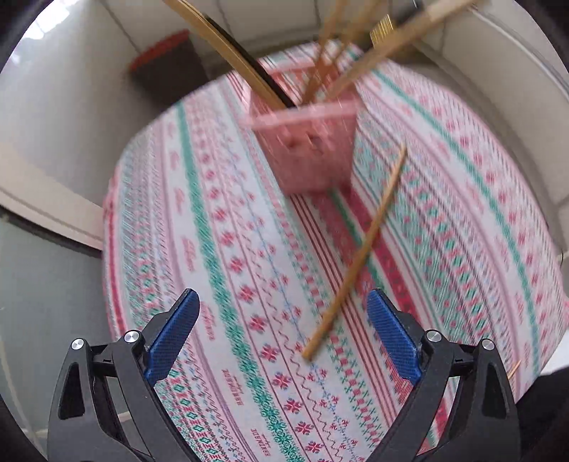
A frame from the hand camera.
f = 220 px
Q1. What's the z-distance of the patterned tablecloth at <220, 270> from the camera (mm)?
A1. 203

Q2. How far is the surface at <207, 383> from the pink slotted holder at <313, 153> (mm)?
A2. 229

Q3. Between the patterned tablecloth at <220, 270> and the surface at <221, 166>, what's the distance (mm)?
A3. 120

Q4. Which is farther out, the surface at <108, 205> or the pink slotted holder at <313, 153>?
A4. surface at <108, 205>

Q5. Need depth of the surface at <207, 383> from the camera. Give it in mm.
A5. 169

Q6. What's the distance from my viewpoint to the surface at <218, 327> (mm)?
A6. 186

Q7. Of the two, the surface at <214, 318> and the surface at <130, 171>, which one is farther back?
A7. surface at <130, 171>

